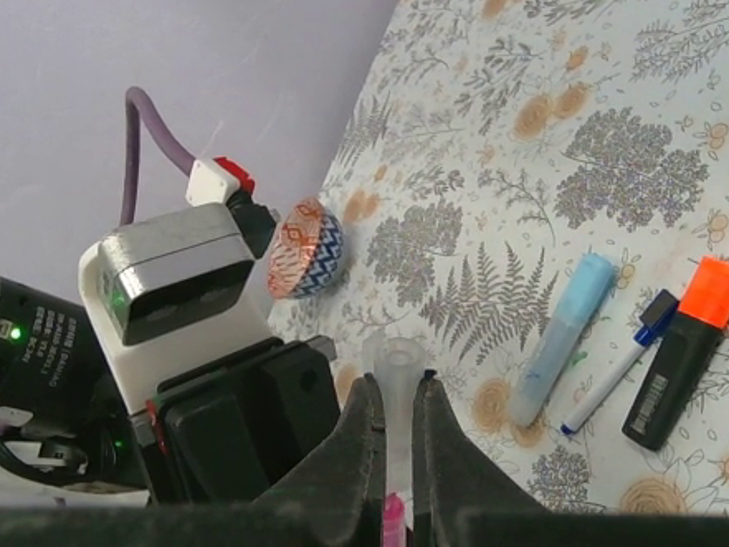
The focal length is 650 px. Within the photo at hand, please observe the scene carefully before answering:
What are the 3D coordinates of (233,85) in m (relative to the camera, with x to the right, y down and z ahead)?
(-0.161, -0.233, 0.831)

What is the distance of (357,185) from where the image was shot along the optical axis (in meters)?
0.77

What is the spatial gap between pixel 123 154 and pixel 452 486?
2.593ft

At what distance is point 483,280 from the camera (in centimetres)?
50.6

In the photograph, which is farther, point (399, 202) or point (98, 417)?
point (399, 202)

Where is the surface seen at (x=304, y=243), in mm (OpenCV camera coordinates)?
(-68, -34, 764)

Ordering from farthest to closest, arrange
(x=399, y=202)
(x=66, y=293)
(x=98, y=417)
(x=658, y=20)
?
(x=66, y=293), (x=399, y=202), (x=658, y=20), (x=98, y=417)

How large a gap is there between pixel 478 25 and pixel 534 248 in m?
0.29

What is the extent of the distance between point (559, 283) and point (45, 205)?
0.60 m

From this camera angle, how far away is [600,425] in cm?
36.7

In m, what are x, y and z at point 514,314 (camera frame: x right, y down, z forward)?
(0.109, 0.030, 0.463)

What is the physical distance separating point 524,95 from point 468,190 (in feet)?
0.30

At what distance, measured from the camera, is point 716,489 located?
0.974 feet

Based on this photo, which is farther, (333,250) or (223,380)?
(333,250)

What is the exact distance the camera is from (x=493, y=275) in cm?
49.9

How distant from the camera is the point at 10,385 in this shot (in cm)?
25.8

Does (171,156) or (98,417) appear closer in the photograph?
(171,156)

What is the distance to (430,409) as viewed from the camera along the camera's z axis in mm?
117

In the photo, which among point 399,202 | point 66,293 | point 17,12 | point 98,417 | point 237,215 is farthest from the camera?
point 66,293

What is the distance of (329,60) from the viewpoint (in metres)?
0.87

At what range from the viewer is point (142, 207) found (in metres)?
0.81

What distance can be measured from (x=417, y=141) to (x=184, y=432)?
0.52 metres

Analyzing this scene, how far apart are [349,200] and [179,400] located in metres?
0.57
